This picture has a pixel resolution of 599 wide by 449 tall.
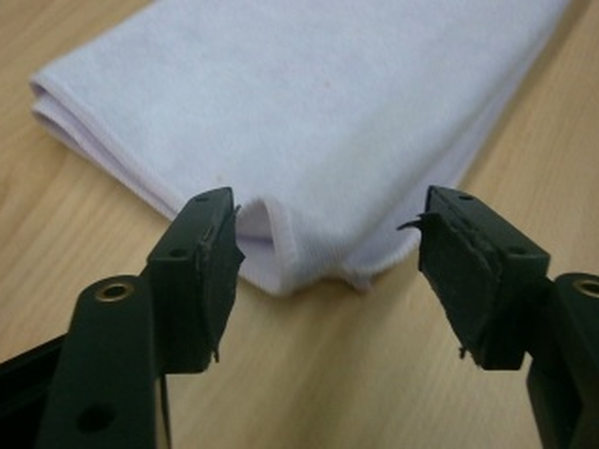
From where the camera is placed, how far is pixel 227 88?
7.93 inches

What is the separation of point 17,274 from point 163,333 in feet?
0.414

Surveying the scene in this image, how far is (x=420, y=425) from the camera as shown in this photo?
13.3 cm

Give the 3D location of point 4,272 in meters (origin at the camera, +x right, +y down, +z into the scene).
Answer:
(-0.121, 0.020, 0.166)

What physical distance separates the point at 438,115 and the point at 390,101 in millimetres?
24

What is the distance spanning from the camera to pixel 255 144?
7.24 inches

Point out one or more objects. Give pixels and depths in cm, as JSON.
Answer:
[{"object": "towel", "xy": [307, 103], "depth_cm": 19.6}]

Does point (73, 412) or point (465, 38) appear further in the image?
point (465, 38)

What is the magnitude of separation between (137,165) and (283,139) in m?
0.065

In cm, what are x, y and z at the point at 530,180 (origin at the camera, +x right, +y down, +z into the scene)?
(10.3, -2.0, 18.0)

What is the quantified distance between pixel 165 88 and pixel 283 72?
5.9 centimetres

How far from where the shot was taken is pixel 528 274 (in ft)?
0.240

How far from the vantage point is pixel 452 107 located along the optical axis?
0.628ft

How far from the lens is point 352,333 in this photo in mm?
149

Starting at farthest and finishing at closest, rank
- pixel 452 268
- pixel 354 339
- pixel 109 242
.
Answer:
pixel 109 242, pixel 354 339, pixel 452 268

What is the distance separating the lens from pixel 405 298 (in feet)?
0.509

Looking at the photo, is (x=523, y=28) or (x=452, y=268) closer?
(x=452, y=268)

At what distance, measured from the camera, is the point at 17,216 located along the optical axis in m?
0.179
